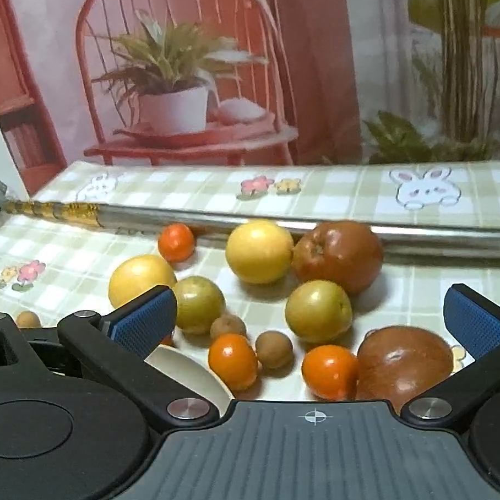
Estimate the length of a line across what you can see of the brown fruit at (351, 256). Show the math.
Real size ≈ 6.9 cm
Edge pixels: (297, 242), (381, 265)
Size in the image = √((381 - 297)² + (265 - 242)²) = 87 px
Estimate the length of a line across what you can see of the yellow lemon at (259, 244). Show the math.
Real size ≈ 5.6 cm
Edge pixels: (259, 219), (259, 284)
Size in the image = 284 - 219 = 65 px
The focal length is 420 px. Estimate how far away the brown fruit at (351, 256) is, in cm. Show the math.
Distance from the camera = focal length · real size / size in the image = 420 · 6.9 / 87 = 33.3 cm
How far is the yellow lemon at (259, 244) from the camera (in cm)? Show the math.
Distance from the camera = focal length · real size / size in the image = 420 · 5.6 / 65 = 36.2 cm
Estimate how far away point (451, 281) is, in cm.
33.8
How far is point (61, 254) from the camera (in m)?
0.452
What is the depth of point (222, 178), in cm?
55.9
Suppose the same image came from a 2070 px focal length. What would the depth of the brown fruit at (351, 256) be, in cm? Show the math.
Distance from the camera = focal length · real size / size in the image = 2070 · 6.9 / 87 = 164.2 cm
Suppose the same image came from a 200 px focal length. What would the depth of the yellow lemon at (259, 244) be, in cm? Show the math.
Distance from the camera = focal length · real size / size in the image = 200 · 5.6 / 65 = 17.2 cm
